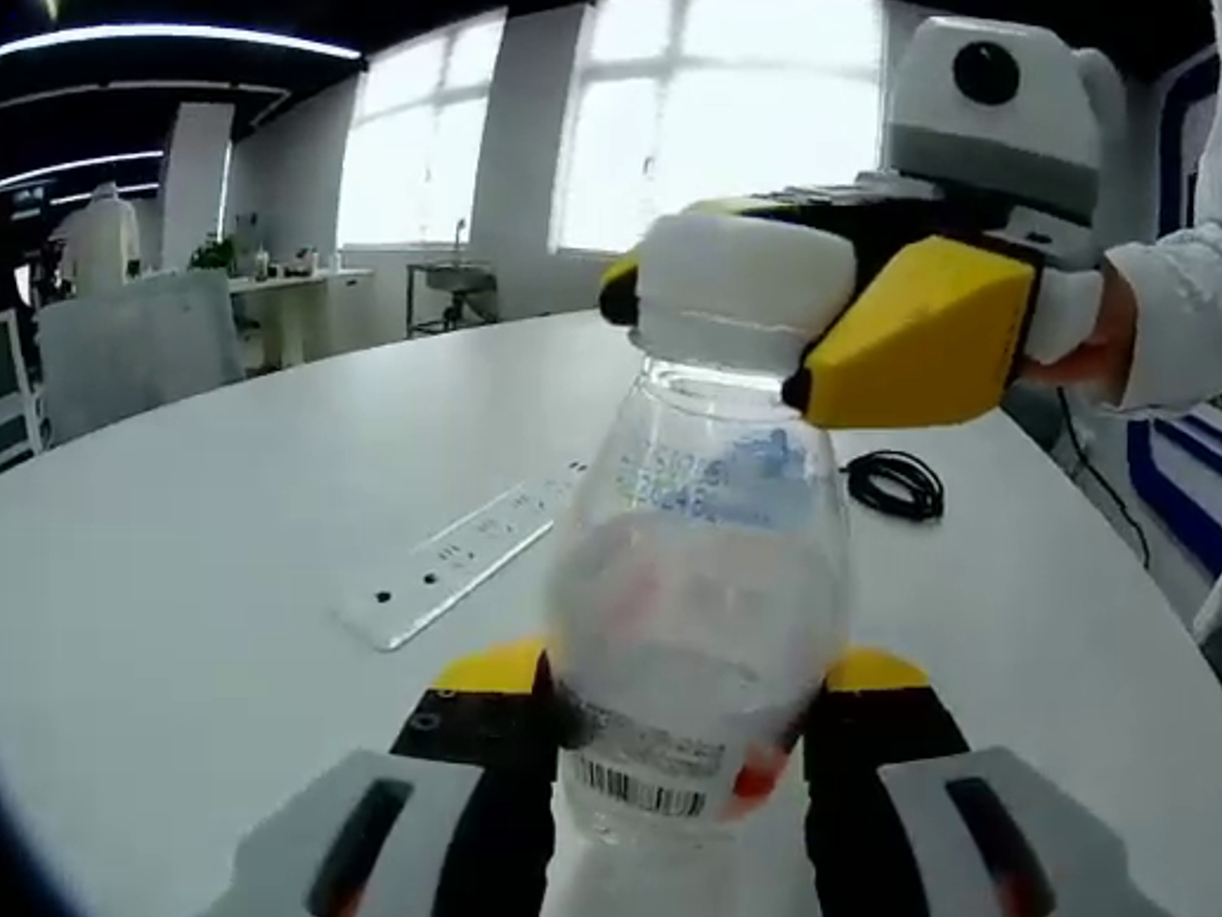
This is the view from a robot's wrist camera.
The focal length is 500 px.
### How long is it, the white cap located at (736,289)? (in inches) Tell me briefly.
1.1 in, roughly.

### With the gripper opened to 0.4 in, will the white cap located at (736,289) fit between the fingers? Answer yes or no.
no

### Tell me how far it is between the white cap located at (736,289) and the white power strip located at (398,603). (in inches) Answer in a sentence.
I get 10.6 in.

